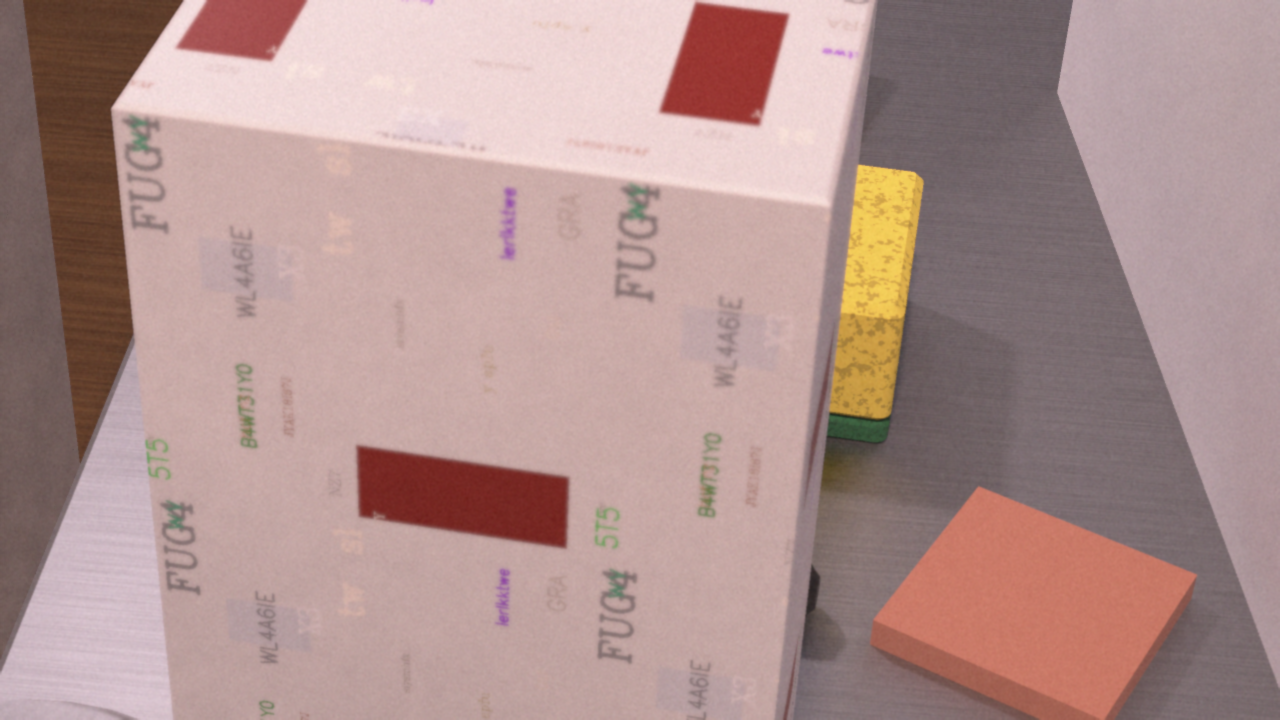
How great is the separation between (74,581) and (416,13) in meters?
0.198

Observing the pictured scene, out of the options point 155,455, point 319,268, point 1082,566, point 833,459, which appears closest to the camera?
point 319,268

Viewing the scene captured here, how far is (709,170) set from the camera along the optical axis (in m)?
0.334

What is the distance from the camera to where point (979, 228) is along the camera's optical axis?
634 millimetres

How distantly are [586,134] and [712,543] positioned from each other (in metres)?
0.068

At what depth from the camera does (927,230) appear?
632 millimetres

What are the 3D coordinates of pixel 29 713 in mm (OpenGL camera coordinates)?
(-79, -46, -317)

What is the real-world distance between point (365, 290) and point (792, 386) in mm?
63

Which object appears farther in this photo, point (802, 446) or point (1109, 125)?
point (1109, 125)

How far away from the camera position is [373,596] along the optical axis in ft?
1.274

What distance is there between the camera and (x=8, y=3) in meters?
1.092

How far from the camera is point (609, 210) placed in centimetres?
33.6

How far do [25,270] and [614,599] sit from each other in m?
0.828

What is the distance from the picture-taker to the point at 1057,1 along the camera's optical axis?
73.1cm

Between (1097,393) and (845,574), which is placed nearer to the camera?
(845,574)

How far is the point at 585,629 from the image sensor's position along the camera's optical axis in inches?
15.14

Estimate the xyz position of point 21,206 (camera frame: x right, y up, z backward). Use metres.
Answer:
(-0.287, 0.071, -1.137)
